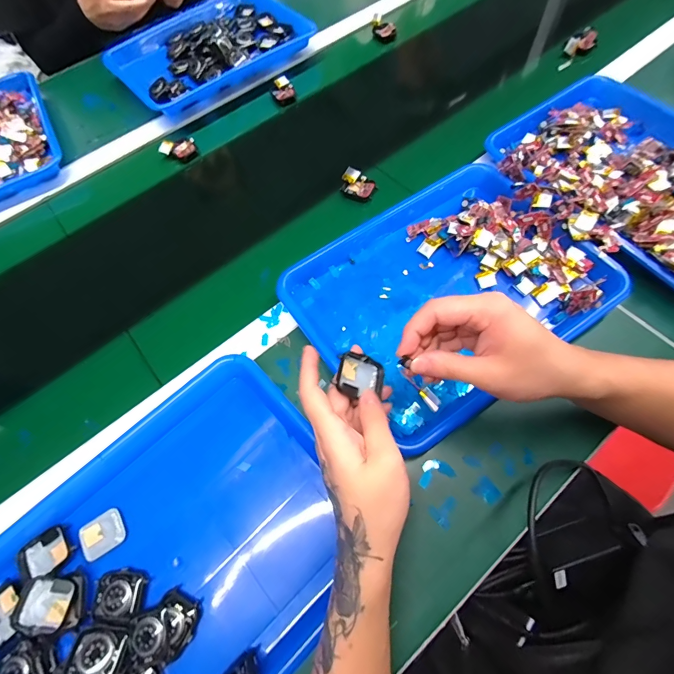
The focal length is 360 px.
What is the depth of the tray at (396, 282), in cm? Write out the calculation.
Edge pixels: (398, 445), (626, 270)
Actual span ≈ 34.3 cm
Span in pixels = √((626 − 398)² + (445 − 270)²) = 287 px
Distance = focal length × actual span / span in pixels = 360 × 34.3 / 287 = 43.0 cm
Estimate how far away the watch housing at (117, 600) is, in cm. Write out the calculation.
Edge pixels: (95, 596), (143, 596)
Actual span ≈ 4.3 cm
Span in pixels = 143 − 95 = 48 px
Distance = focal length × actual span / span in pixels = 360 × 4.3 / 48 = 32.2 cm
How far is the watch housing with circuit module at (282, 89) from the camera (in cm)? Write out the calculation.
Edge pixels: (274, 79), (291, 104)
Actual span ≈ 5.2 cm
Span in pixels = √((291 − 274)² + (104 − 79)²) = 30 px
Distance = focal length × actual span / span in pixels = 360 × 5.2 / 30 = 62.4 cm
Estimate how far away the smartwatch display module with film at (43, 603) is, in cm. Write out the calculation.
Edge pixels: (53, 577), (29, 636)
Actual span ≈ 5.6 cm
Span in pixels = √((53 − 29)² + (636 − 577)²) = 64 px
Distance = focal length × actual span / span in pixels = 360 × 5.6 / 64 = 31.5 cm
